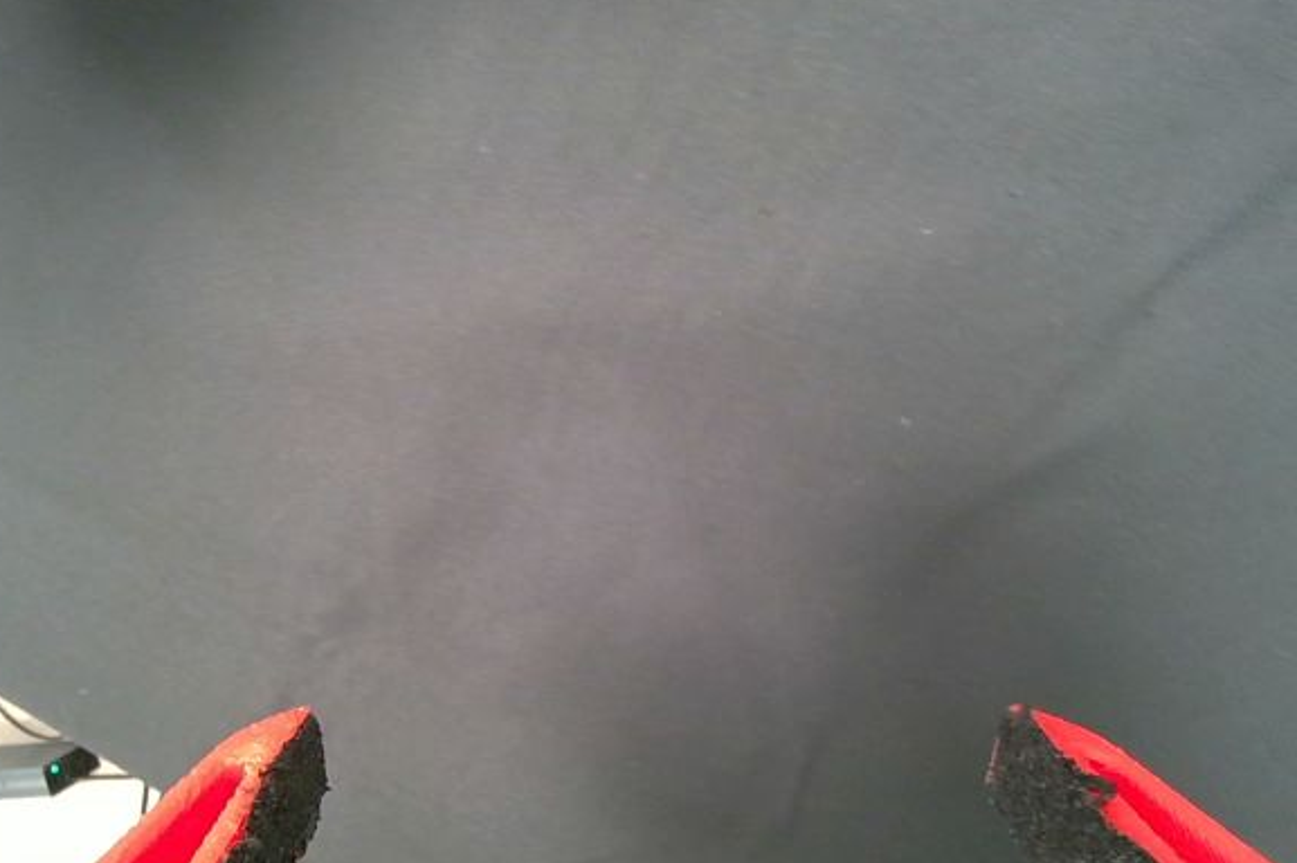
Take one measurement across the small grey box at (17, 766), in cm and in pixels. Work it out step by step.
True size ≈ 8.9 cm
Edge pixels: (15, 745), (22, 799)
Apparent size = √((22 - 15)² + (799 - 745)²) = 54 px
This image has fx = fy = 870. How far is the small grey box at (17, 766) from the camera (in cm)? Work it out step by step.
Distance = focal length · true size / apparent size = 870 · 8.9 / 54 = 143.4 cm
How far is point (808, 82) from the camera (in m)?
0.159
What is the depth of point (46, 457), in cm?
21.2
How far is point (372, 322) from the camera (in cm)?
18.6
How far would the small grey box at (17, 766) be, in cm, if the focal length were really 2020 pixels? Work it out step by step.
Distance = focal length · true size / apparent size = 2020 · 8.9 / 54 = 332.9 cm
